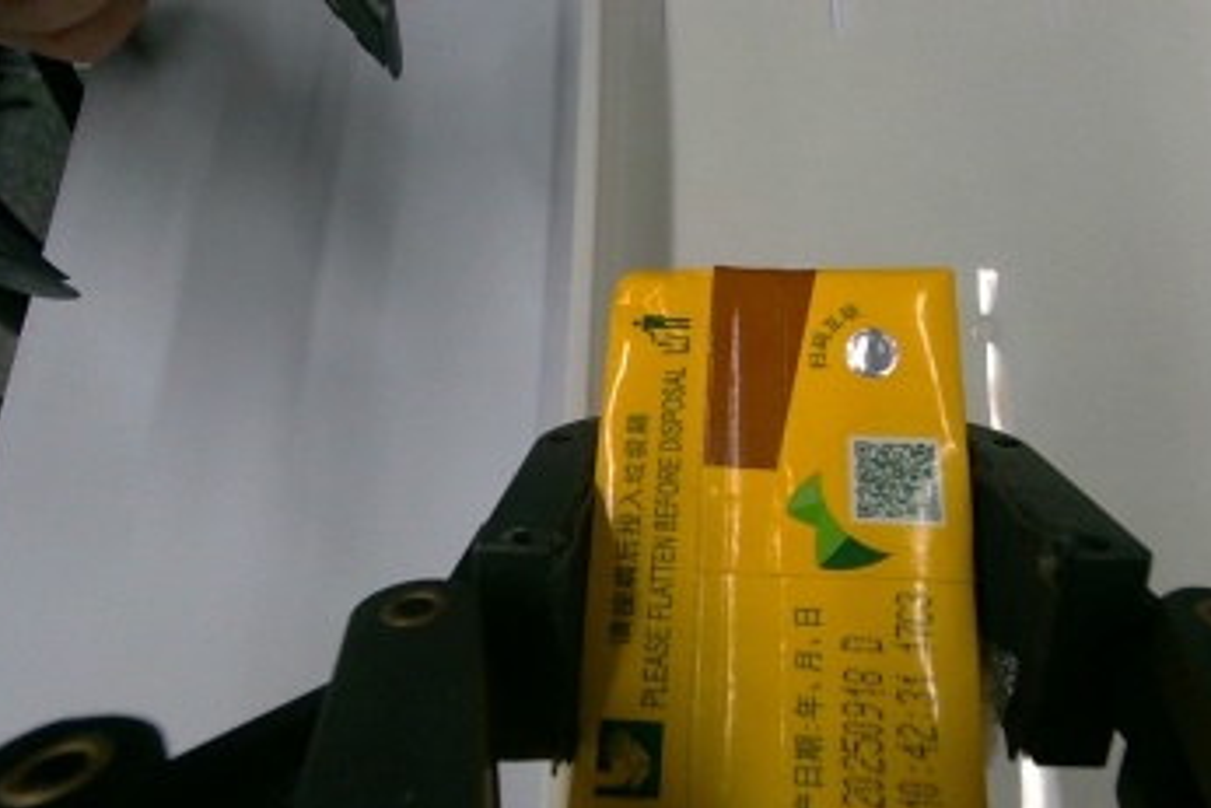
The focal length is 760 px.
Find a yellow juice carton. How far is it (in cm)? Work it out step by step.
Pixel: (782, 351)
Endpoints: (593, 554), (971, 554)
Size in pixels = 971 − 593 = 378 px
Physical size ≈ 3.7 cm
Depth = focal length × physical size ÷ size in pixels = 760 × 3.7 ÷ 378 = 7.4 cm
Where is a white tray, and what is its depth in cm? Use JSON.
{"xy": [1009, 159], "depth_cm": 22.2}
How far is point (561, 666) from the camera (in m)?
0.069
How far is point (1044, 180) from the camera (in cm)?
22.0
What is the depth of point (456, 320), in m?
0.212
